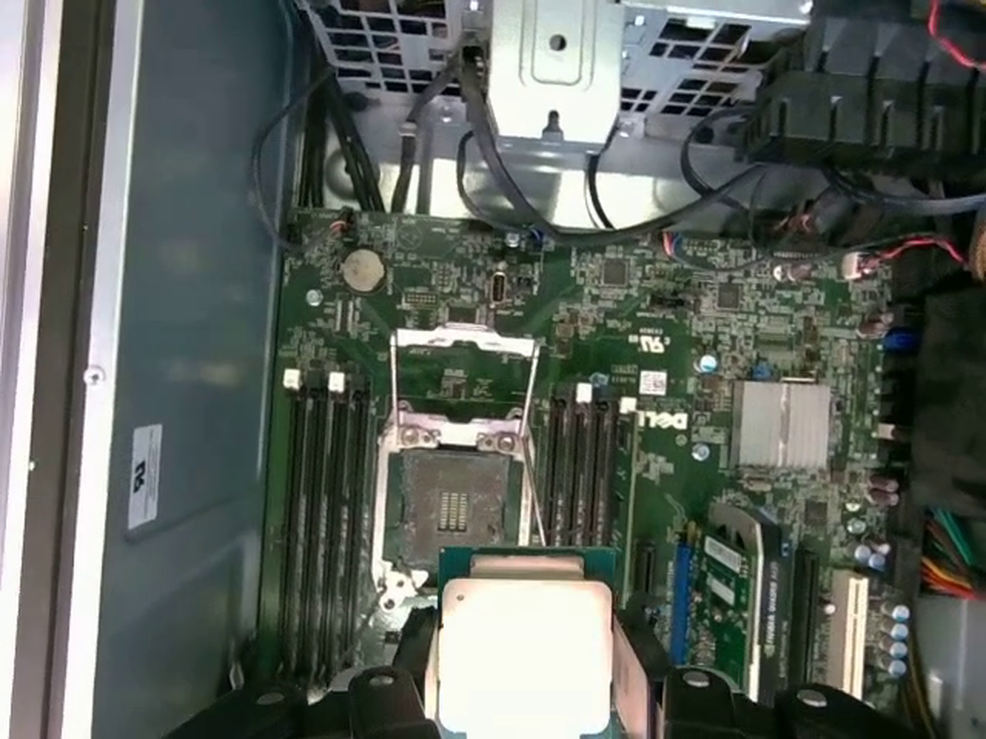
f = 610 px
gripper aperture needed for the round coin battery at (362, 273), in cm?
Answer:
2.0 cm.
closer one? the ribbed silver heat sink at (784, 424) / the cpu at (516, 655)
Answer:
The cpu.
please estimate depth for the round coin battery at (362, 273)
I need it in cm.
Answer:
29.4 cm.
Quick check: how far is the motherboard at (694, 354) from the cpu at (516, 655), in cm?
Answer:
19.9 cm.
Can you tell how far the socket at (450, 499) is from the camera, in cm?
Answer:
29.7 cm.
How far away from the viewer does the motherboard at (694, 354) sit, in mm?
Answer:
305 mm.
